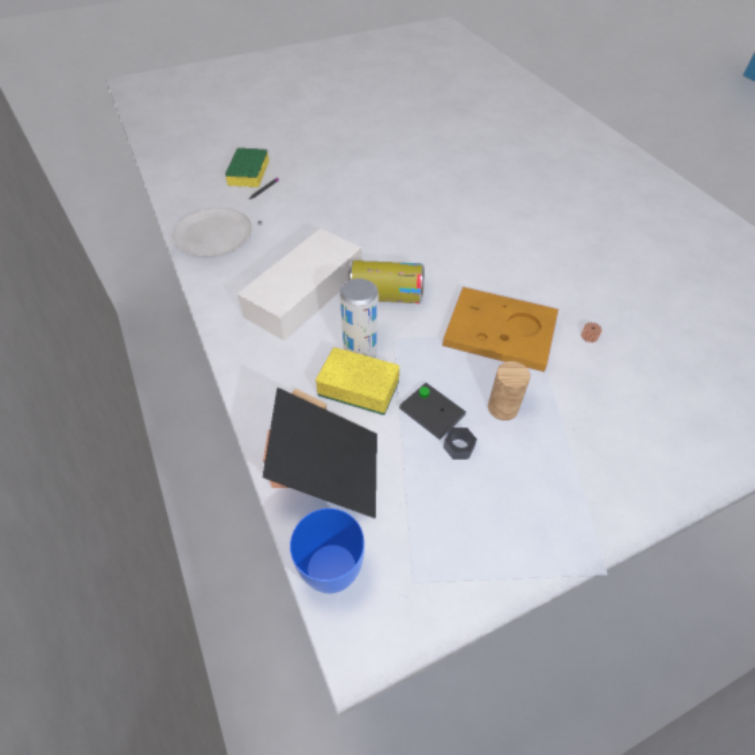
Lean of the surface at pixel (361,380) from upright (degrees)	90°
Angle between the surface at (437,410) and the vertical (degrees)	89°
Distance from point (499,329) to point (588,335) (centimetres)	13.9 cm
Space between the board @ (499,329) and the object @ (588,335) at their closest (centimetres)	4.3 cm
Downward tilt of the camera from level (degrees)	52°
